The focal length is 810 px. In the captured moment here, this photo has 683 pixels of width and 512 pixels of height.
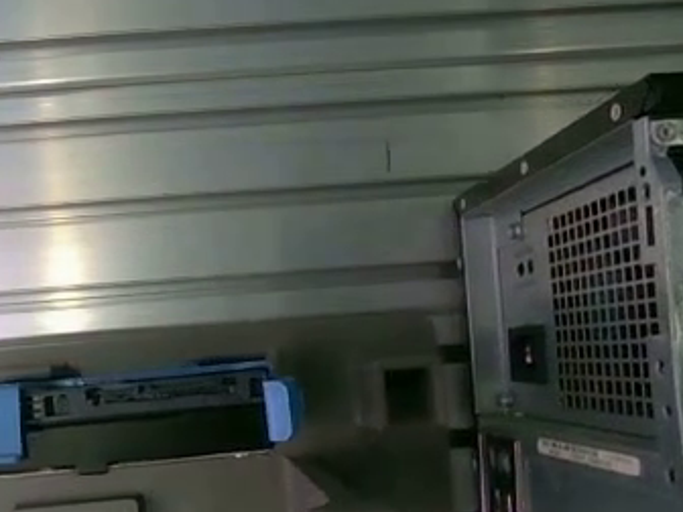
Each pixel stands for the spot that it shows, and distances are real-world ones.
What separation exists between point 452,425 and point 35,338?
0.656ft

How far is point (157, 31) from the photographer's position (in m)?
0.39

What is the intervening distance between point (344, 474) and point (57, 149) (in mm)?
203

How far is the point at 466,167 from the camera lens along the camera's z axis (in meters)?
0.40

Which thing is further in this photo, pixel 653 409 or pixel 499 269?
pixel 499 269

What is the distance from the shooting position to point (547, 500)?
0.31m

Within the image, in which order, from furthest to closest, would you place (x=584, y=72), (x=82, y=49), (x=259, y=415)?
(x=584, y=72) → (x=82, y=49) → (x=259, y=415)

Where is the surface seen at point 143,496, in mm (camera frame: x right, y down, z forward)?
(-89, 109, 349)

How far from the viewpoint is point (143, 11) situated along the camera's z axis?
388 millimetres

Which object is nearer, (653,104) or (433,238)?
(653,104)

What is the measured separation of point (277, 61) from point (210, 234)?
90 millimetres

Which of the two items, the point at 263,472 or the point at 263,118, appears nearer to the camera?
the point at 263,472

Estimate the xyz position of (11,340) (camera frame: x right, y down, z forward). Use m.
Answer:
(-0.154, 0.039, 0.357)

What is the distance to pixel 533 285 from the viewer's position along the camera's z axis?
34.9 centimetres

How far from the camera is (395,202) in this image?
1.300 feet

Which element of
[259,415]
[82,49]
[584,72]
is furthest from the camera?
[584,72]

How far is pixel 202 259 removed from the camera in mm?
377

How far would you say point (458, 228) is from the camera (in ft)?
1.31

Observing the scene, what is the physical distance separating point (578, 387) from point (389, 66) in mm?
180

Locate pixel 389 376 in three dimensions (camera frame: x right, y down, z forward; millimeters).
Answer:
(20, 52, 347)

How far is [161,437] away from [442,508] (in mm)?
200

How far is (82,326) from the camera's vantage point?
1.194 feet

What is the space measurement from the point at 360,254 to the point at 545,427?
121 millimetres
